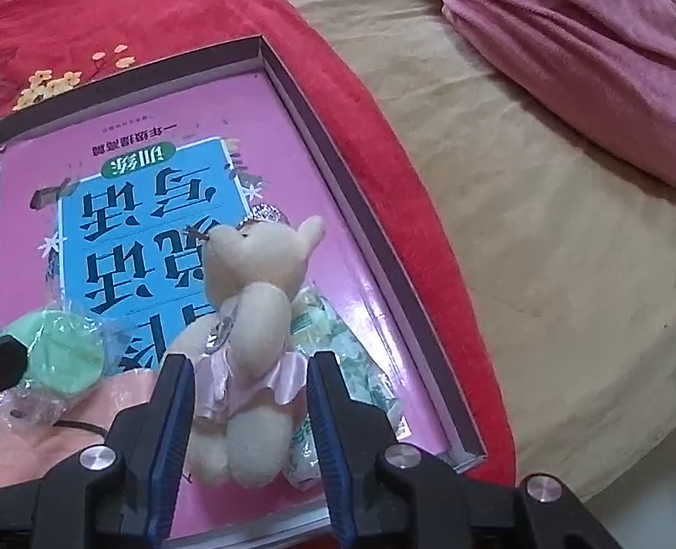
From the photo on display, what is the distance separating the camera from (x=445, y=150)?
296 millimetres

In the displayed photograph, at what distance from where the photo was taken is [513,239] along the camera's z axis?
26.3 cm

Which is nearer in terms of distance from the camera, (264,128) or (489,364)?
(489,364)

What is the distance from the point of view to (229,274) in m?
0.175

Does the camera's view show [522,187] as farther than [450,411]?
Yes

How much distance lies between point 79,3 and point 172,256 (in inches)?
15.74

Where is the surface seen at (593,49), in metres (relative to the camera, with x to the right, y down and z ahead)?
(0.184, -0.147, 0.266)

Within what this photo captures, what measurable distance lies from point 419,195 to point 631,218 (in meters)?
0.159

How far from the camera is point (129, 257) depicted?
0.242m

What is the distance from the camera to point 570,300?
0.246 meters

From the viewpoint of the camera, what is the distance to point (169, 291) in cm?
23.3

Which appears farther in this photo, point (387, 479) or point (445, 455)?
point (445, 455)

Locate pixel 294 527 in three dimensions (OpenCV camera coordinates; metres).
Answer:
(-0.013, 0.100, 0.169)

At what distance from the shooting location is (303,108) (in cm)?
27.5

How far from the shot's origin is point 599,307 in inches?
9.64

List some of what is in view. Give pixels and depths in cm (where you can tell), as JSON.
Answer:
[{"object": "patterned wrapped packet", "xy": [352, 368]}, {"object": "bear", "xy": [252, 345], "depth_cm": 14.3}]

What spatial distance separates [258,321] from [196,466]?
0.188ft

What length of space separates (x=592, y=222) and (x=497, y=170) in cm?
7.2
